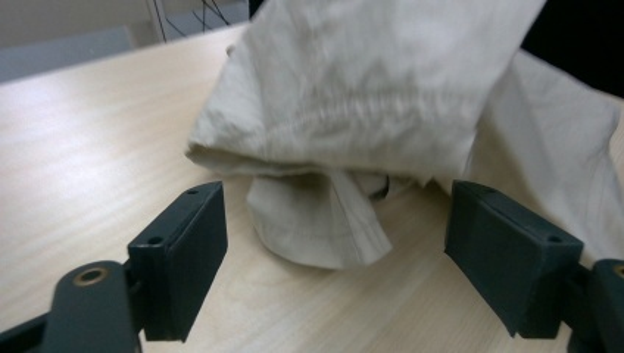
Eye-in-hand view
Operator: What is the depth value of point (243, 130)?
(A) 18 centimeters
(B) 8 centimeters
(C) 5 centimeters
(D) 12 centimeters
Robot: (A)
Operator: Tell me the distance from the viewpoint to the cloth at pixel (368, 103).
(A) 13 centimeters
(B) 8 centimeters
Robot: (A)
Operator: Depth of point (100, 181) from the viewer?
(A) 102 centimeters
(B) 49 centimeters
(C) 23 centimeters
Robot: (C)
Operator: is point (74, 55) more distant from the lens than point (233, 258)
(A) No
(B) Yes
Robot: (B)
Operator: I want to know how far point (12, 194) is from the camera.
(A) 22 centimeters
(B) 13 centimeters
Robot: (A)
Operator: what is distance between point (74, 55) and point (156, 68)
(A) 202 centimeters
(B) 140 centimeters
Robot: (A)
